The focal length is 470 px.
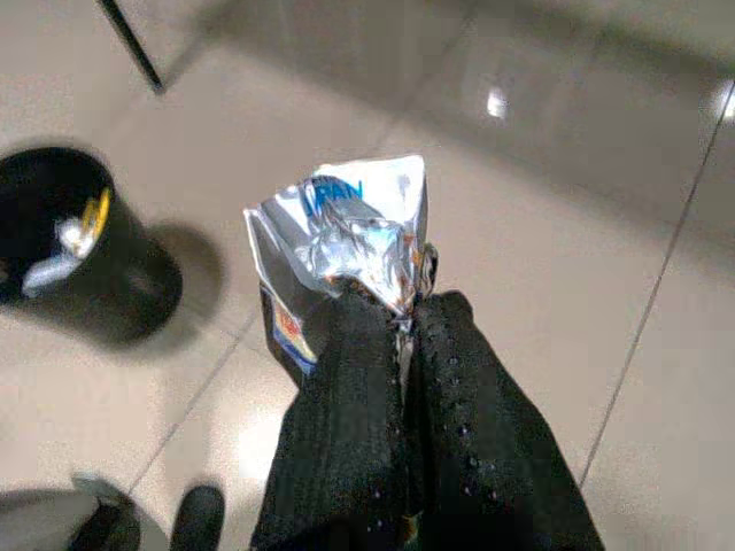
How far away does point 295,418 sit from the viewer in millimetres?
63

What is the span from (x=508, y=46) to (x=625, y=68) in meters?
0.227

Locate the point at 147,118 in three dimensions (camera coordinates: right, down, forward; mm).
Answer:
(-467, -319, 966)

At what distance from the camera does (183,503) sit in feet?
2.101

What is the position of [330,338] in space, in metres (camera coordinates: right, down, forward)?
(-0.007, 0.012, 0.080)

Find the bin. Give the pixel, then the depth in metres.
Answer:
[68,247], 0.670 metres

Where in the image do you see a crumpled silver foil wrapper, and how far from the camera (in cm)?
(345, 235), 10.2 cm

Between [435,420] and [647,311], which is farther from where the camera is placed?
[647,311]

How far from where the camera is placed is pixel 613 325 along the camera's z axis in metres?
0.689

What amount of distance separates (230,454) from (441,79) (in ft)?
2.542

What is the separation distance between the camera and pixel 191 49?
1044mm

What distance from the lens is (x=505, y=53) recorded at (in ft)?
3.023

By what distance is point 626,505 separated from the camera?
591 millimetres

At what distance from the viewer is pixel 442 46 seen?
94.9cm

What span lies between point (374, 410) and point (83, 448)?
0.801 meters

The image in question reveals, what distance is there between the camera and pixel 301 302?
108 mm

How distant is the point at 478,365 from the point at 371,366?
0.016 m

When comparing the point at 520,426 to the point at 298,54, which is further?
the point at 298,54

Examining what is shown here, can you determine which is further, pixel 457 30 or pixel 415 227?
pixel 457 30
